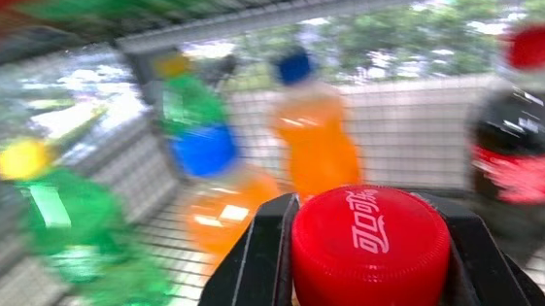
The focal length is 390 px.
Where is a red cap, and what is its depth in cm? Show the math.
Pixel: (371, 257)
Endpoints: (293, 263), (448, 263)
Span in pixels = 448 − 293 = 155 px
Real span ≈ 2.7 cm
Distance = focal length × real span ÷ span in pixels = 390 × 2.7 ÷ 155 = 6.8 cm
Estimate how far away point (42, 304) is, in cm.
38.6
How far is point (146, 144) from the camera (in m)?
0.537
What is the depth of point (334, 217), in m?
0.075
